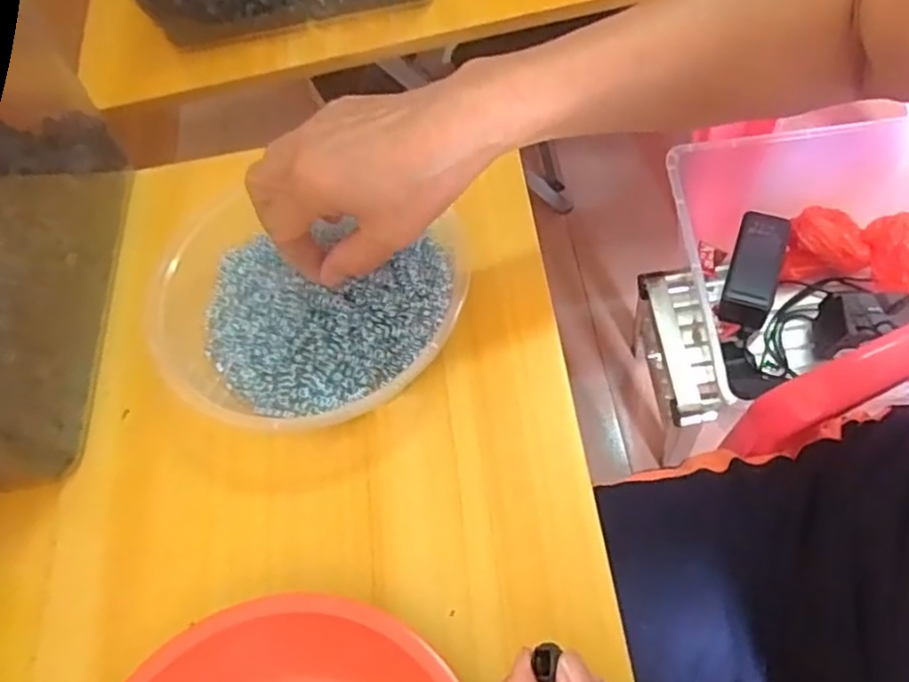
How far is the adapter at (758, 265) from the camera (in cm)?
74.2
